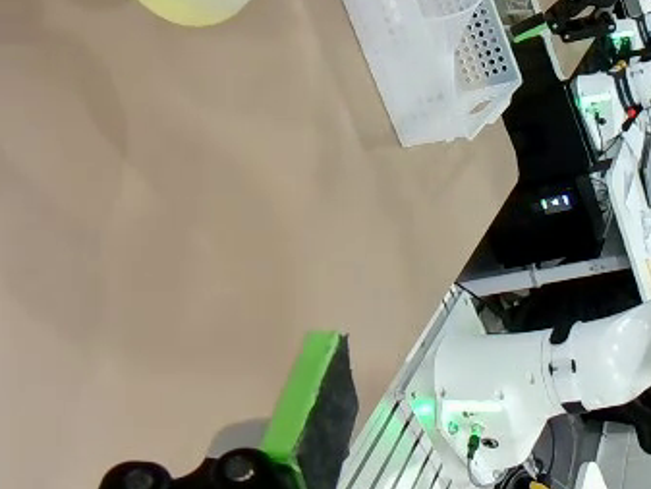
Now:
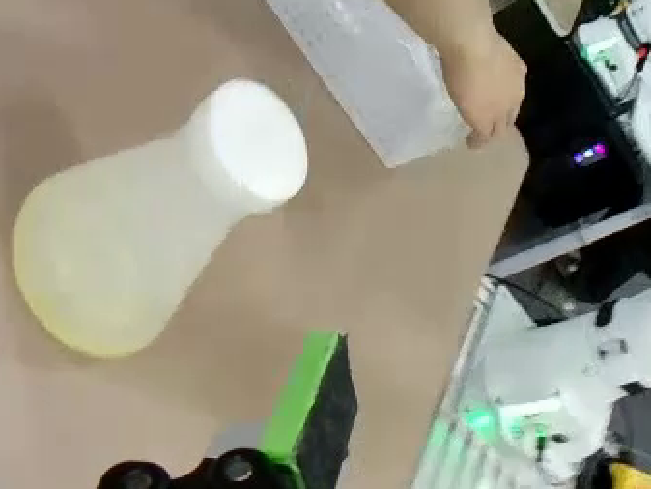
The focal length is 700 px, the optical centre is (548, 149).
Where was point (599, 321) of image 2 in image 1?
[554, 339]
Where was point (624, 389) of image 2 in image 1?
[564, 407]
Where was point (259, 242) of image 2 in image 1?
[282, 178]
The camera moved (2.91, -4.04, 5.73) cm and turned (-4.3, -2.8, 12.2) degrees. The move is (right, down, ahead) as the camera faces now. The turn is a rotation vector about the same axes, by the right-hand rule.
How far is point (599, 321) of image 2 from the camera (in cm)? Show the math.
In image 1: (554, 339)
Lens distortion: small
With the camera's turn undone = (554, 339) rotated by (4.3, 2.8, -12.2) degrees = (622, 275)
Shift in y = 275 − 321 = -46 px
Pixels from centre = 275 − 149 = 126 px
Depth = (focal length × move down − pixels from centre × move ahead) / shift = (700 × (-4.04) − 126 × 5.73) / (-46) = (-2828 − 721.98) / (-46) = -3549.98 / (-46) = 77.2 cm
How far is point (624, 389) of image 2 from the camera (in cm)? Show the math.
In image 1: (564, 407)
Lens distortion: too large to triangulate
Depth ≈ 78.2 cm
